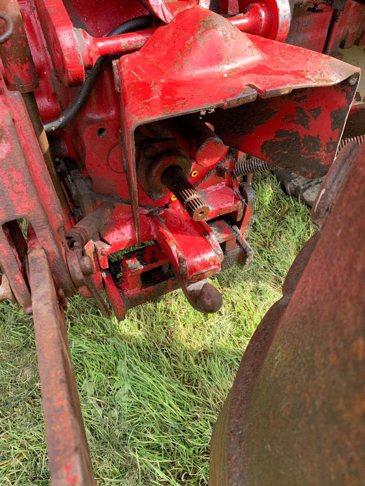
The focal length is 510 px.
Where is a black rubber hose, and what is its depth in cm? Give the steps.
Position in the image: (94, 75)
Endpoints: (48, 132), (142, 15)
Apparent size = √((142 - 48)² + (132 - 15)²) = 150 px
Actual size ≈ 31.0 cm
Depth = focal length × actual size / apparent size = 510 × 31.0 / 150 = 105.4 cm
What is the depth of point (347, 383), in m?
0.514
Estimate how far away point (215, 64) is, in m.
0.917
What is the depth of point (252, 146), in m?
1.155
